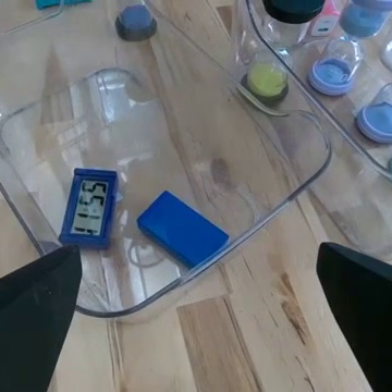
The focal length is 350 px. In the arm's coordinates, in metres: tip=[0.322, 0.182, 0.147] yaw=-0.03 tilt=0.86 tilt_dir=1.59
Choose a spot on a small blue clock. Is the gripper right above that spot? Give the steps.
Small blue clock: at (88, 205)
Spot straight below the gripper: (200, 330)
Offset right in the image ≈ -0.083 m
Offset up in the image ≈ 0.088 m
Image right, in the arm's axes = (cos(yaw), sin(yaw)) = (cos(-0.03), sin(-0.03)) = (1.000, -0.030)
Image up, in the arm's axes = (-sin(yaw), cos(yaw)) = (0.030, 1.000)
Move = offset right * image right + offset up * image up = -0.083 * (1.000, -0.030) + 0.088 * (0.030, 1.000) = (-0.080, 0.090) m
Target = tip + move = (0.322, 0.182) + (-0.080, 0.090) = (0.242, 0.272) m
Distance to move = sqrt((-0.080)^2 + 0.090^2) = 0.120 m
Lined up (within 0.02 m)? 0.120 >= 0.02, so no
